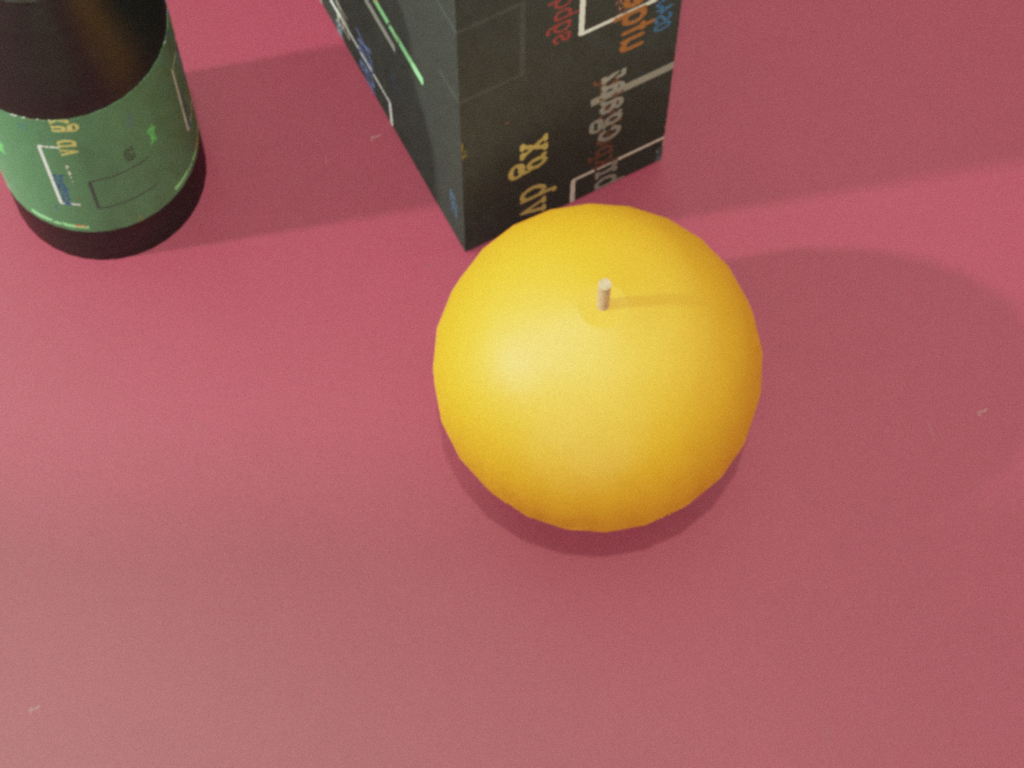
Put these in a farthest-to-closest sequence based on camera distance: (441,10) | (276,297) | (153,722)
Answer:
(276,297) → (153,722) → (441,10)

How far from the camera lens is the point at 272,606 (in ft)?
1.652

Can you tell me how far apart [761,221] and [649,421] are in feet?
0.317

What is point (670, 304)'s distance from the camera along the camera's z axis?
46.3cm

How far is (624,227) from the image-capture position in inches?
18.61

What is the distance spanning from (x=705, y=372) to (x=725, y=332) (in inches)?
0.42

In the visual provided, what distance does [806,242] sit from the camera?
0.537m

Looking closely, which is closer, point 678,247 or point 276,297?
point 678,247

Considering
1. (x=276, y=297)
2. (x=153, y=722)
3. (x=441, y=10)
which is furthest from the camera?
(x=276, y=297)

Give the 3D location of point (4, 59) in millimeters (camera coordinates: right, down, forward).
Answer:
(-101, -64, 458)

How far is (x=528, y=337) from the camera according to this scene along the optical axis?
0.461m

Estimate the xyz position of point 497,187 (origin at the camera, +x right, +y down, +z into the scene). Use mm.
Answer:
(-3, -44, 513)

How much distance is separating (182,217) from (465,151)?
0.081 m

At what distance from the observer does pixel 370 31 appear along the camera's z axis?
521 mm

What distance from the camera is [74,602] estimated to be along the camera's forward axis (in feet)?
1.653

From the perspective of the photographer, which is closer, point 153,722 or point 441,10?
point 441,10

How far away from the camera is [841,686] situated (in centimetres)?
49.7

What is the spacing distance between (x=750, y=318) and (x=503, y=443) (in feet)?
0.193

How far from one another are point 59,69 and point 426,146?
9.4 centimetres

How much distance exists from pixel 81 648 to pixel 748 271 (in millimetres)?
173

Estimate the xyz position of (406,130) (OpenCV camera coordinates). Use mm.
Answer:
(-24, -59, 534)

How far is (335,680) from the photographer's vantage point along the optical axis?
1.631ft
